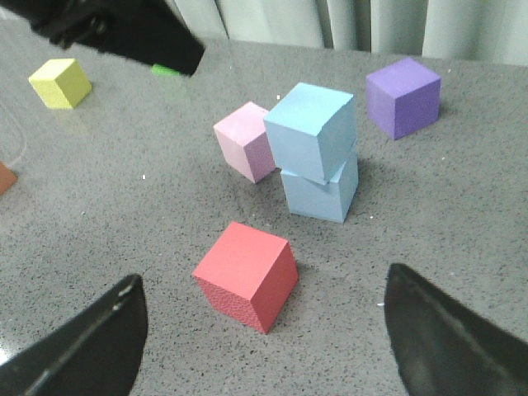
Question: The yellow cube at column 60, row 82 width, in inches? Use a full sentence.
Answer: To grasp the yellow cube at column 60, row 82, the gripper must open about 3.5 inches.

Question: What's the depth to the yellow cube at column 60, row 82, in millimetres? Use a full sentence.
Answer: The yellow cube at column 60, row 82 lies at roughly 685 millimetres from the camera.

